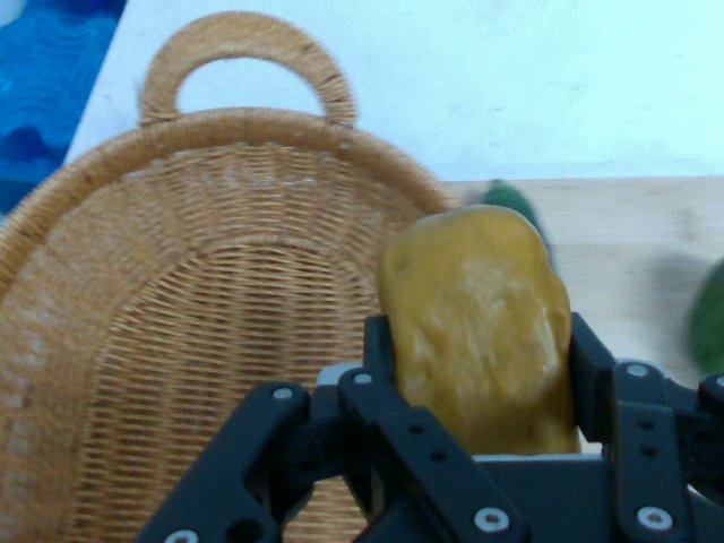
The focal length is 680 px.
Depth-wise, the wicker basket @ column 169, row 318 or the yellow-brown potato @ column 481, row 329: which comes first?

the yellow-brown potato

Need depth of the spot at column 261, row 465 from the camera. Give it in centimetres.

about 12.0 cm

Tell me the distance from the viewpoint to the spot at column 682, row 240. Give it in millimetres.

about 417 mm

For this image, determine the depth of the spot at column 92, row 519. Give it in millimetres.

about 348 mm

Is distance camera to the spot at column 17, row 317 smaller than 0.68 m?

yes

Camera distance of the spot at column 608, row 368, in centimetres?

about 15.4 cm

